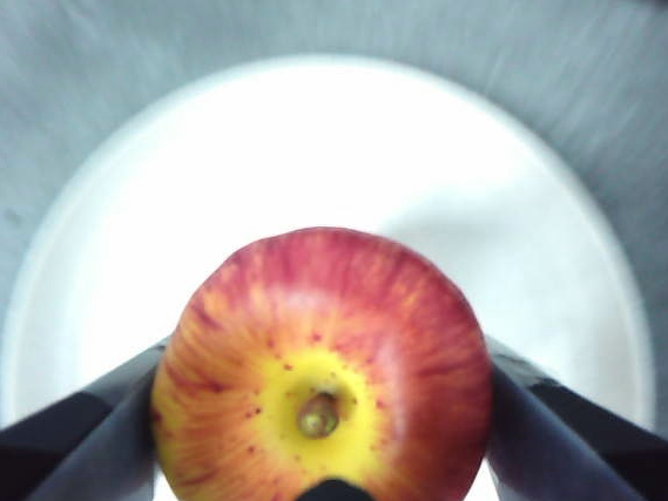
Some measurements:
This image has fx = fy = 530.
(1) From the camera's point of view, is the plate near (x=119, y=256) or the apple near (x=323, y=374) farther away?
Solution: the plate
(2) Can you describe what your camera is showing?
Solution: A red and yellow apple is between my dark gripper fingers, with a round white plate below it on a grey surface.
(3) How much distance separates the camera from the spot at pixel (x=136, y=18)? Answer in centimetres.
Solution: 22.7 centimetres
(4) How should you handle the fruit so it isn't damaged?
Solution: Hold it firmly but gently, and lower it slowly so that it doesn't bruise.
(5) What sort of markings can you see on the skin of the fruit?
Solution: It has red streaks and small dark red specks over yellow.
